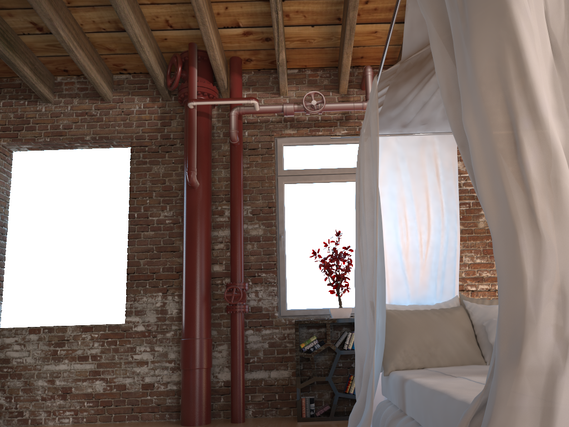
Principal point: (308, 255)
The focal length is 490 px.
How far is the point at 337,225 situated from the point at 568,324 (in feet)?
12.4

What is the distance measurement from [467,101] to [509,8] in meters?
0.23

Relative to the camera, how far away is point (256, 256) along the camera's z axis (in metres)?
4.64

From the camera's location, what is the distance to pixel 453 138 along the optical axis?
11.4 ft

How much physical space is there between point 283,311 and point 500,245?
11.7 feet

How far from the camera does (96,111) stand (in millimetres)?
4883

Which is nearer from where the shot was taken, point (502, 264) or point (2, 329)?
point (502, 264)

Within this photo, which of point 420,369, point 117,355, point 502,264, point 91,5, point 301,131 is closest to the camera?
point 502,264

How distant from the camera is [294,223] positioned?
4.78 m

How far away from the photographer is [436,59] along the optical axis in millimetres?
1610

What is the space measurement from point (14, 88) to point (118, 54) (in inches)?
48.2

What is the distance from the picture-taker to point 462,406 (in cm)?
150

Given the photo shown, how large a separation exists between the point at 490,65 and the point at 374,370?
1.67 meters

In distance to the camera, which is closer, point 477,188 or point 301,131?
point 477,188

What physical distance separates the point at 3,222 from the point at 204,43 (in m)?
2.70

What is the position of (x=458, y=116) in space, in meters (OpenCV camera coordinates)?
(0.45, -0.42, 1.48)

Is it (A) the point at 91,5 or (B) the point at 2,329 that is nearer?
(A) the point at 91,5

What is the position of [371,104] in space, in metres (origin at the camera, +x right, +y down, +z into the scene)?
(0.35, -0.85, 2.76)

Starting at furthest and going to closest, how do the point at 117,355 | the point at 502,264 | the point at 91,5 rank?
the point at 117,355 > the point at 91,5 > the point at 502,264

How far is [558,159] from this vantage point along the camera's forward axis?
1069 millimetres

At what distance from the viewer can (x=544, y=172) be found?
3.58 feet

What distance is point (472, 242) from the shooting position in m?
4.66

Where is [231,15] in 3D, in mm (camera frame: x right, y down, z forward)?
(-668, -2040, 4168)
